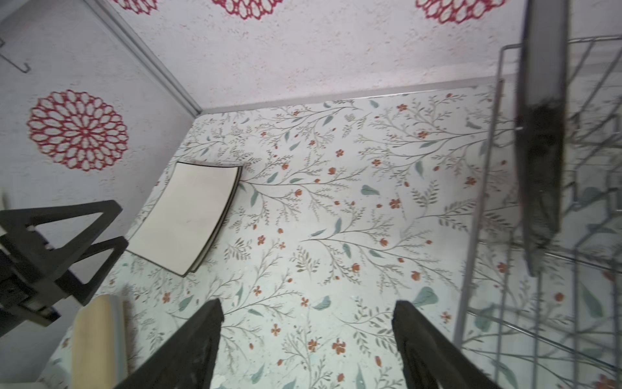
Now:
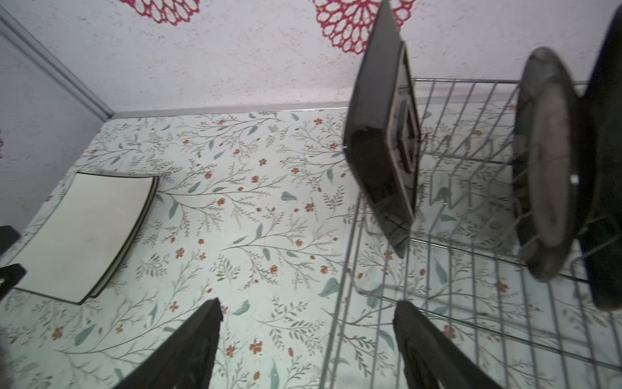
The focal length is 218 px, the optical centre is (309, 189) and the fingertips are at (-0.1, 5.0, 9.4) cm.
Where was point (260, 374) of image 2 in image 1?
[344, 376]
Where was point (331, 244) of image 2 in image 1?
[423, 248]
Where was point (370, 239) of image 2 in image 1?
[477, 247]
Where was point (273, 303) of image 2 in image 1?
[356, 304]
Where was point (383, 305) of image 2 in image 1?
[502, 330]
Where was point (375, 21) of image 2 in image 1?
out of view
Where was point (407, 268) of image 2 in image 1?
[538, 290]
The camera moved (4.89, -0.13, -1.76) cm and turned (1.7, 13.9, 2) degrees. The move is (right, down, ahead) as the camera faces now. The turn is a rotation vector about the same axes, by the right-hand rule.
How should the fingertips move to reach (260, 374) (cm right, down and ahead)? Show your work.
Same point in image 1: (344, 376)
Lens distortion: small
Without the rotation = (344, 376) rotated by (-1.7, -13.9, -2) degrees = (298, 385)
Parallax in x = 298 - 260 = 38 px
Pixels from centre = 298 - 309 = -11 px
Depth = (focal length * move right - pixels from centre * move ahead) / parallax = (218 * 4.89 - (-11) * (-1.76)) / 38 = (1066.02 - 19.36) / 38 = 1046.66 / 38 = 27.5 cm
Right of the camera ≈ -6.2 cm
Down from the camera ≈ 21.9 cm
Offset = (right, down, depth) - fingertips = (-6.2, 21.9, 27.5) - (-0.1, 5.0, 9.4) = (-6.1, 16.9, 18.1) cm
Would the fingertips close on that exact spot? no
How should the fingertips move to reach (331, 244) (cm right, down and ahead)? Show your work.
Same point in image 1: (423, 248)
Lens distortion: small
Without the rotation = (423, 248) rotated by (-1.7, -13.9, -2) degrees = (365, 247)
Parallax in x = 365 - 331 = 34 px
Pixels from centre = 365 - 309 = 56 px
Depth = (focal length * move right - pixels from centre * move ahead) / parallax = (218 * 4.89 - 56 * (-1.76)) / 34 = (1066.02 - (-98.56)) / 34 = 1164.58 / 34 = 34.3 cm
Right of the camera ≈ 3.5 cm
Down from the camera ≈ 8.2 cm
Offset = (right, down, depth) - fingertips = (3.5, 8.2, 34.3) - (-0.1, 5.0, 9.4) = (3.6, 3.2, 24.9) cm
Would the fingertips close on that exact spot? no
